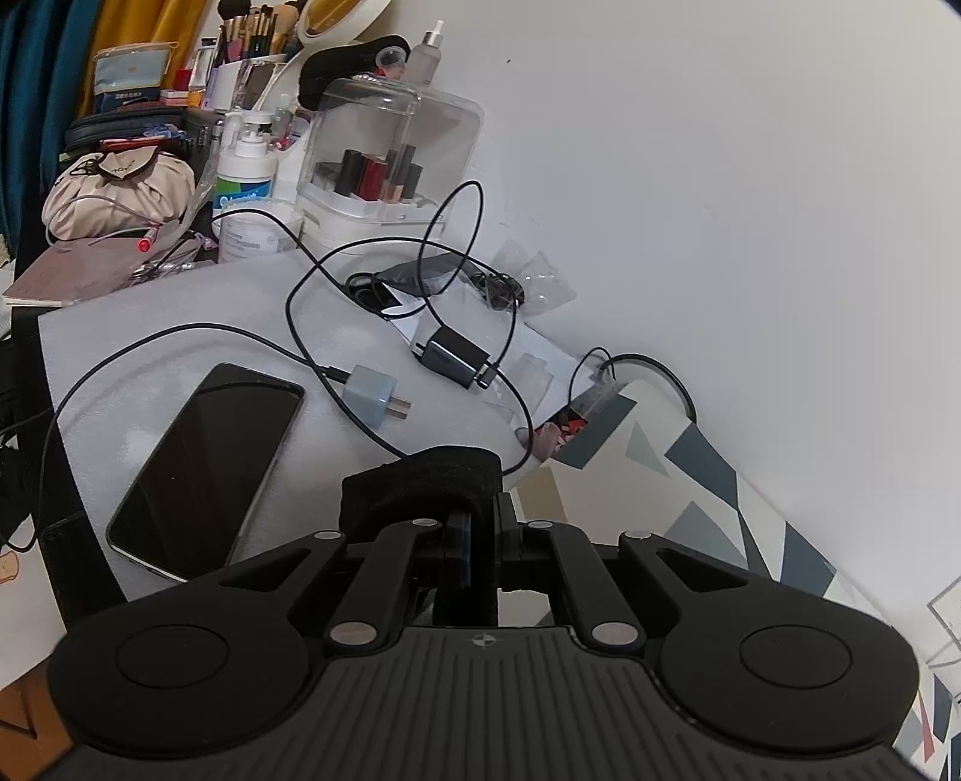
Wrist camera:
**Question:** Can you estimate how wide the pale blue plug actually is (cm)?
**Answer:** Around 3.3 cm.

**Question:** Which one is less deep in the scene, the phone or the white foam sheet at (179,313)?
**Answer:** The phone.

